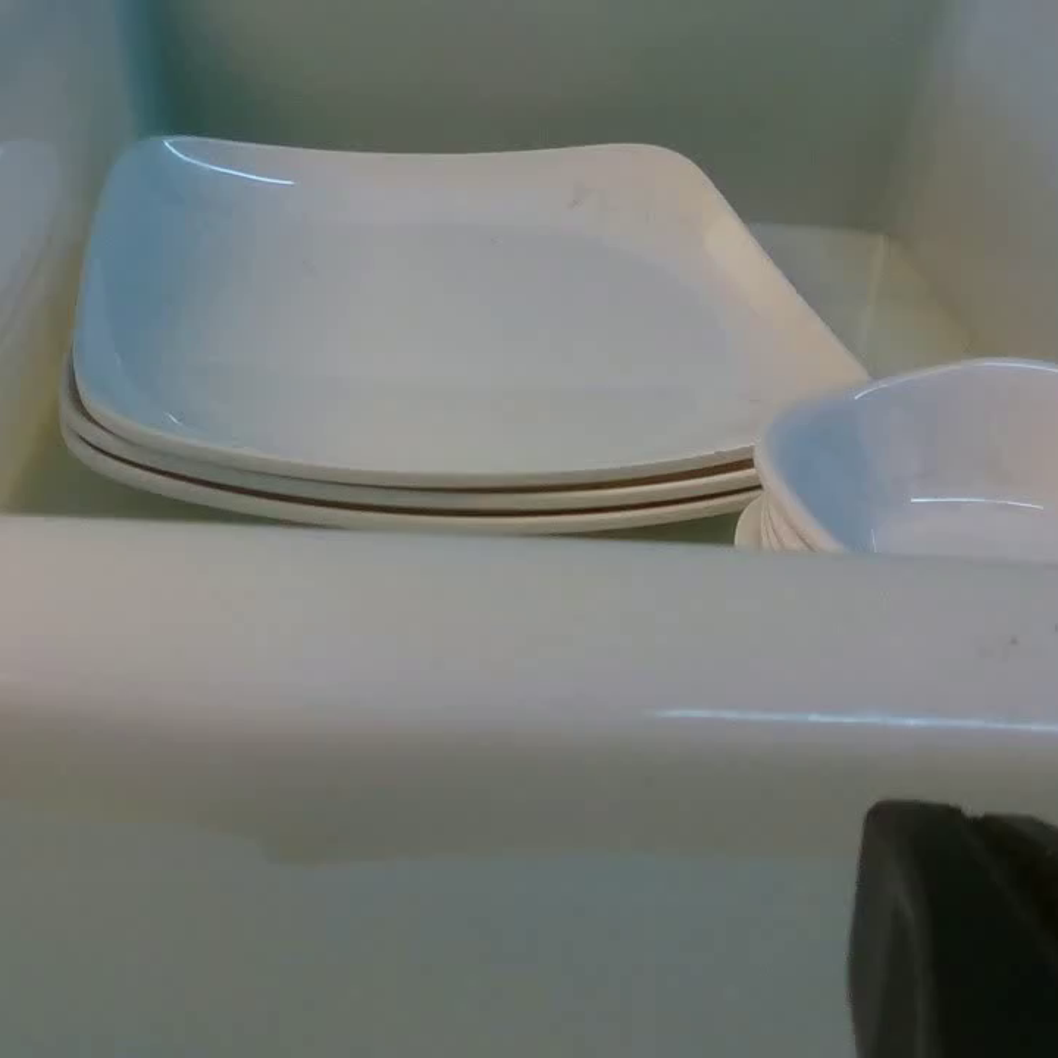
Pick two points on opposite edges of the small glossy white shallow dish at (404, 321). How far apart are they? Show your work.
Actual span ~ 23.5 cm
Edge pixels: (80, 309), (822, 321)
Span in the image = sqrt((822 - 80)**2 + (321 - 309)**2) = 742 px
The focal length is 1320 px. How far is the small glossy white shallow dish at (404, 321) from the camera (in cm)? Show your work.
Distance from the camera = focal length * actual span / span in the image = 1320 * 23.5 / 742 = 41.8 cm
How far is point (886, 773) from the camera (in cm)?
12.0
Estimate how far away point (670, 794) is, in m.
0.123
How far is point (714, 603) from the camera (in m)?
0.133
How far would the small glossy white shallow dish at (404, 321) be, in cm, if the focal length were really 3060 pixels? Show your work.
Distance from the camera = focal length * actual span / span in the image = 3060 * 23.5 / 742 = 96.9 cm
